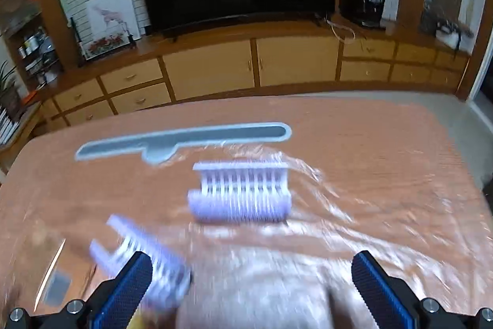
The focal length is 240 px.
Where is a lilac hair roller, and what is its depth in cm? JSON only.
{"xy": [238, 192], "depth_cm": 15.7}
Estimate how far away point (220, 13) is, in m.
1.187
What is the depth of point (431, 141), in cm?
21.7
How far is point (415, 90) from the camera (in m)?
1.569
